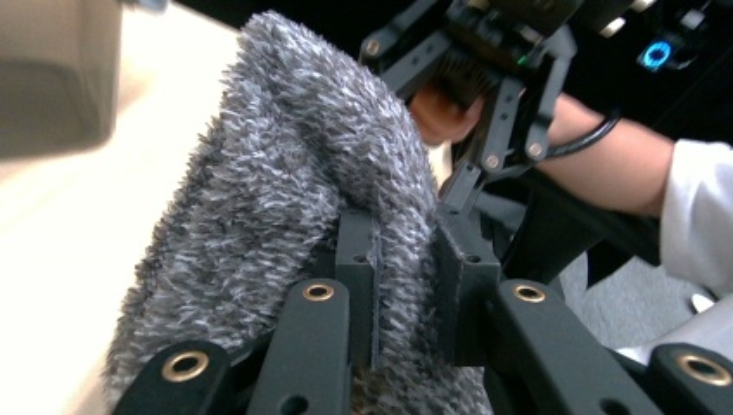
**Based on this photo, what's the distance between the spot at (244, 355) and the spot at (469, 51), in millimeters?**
162 mm

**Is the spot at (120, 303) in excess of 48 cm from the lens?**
no

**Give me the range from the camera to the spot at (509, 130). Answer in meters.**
0.163 m

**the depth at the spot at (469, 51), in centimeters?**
17.3 cm

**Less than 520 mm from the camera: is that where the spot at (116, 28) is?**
yes

